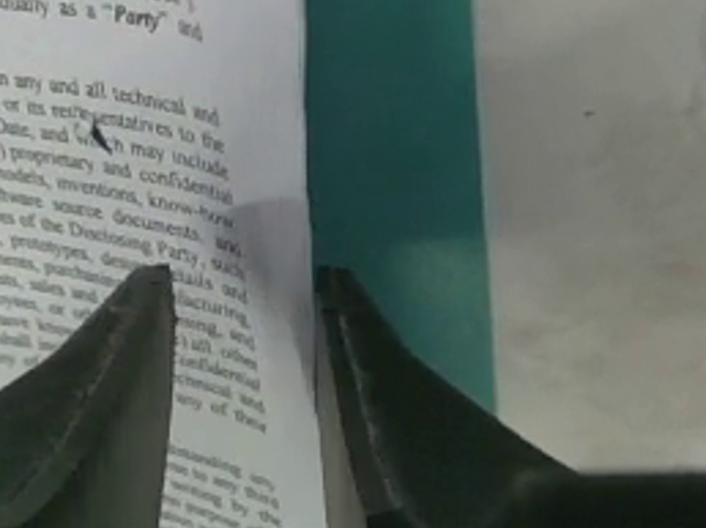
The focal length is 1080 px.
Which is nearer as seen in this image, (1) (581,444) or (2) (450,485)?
(2) (450,485)

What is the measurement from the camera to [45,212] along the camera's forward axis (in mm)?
177

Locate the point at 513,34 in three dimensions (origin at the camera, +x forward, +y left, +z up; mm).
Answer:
(141, -21, 30)

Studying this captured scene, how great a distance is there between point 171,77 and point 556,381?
74mm

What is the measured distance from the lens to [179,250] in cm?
17.3

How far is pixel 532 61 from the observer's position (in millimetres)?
143

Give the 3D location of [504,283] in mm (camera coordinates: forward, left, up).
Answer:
(162, -22, -3)

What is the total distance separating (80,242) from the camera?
0.178 meters

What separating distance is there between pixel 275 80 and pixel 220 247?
0.102 feet

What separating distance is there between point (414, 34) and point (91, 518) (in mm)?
81

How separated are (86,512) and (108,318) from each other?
0.040 metres

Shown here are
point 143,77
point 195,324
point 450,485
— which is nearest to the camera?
point 450,485

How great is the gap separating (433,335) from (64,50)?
0.236 feet

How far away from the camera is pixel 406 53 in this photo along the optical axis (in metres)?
0.146

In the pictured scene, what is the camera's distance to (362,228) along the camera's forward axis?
16.3 centimetres

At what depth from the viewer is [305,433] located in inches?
7.30

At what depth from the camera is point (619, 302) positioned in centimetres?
15.8

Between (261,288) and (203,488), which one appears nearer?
(261,288)

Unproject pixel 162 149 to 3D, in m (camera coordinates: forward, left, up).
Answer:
(0.163, 0.029, 0.018)

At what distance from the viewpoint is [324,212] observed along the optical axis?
0.534 ft

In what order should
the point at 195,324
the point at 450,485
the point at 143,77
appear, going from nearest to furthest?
the point at 450,485 < the point at 143,77 < the point at 195,324

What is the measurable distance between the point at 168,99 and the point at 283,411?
58mm
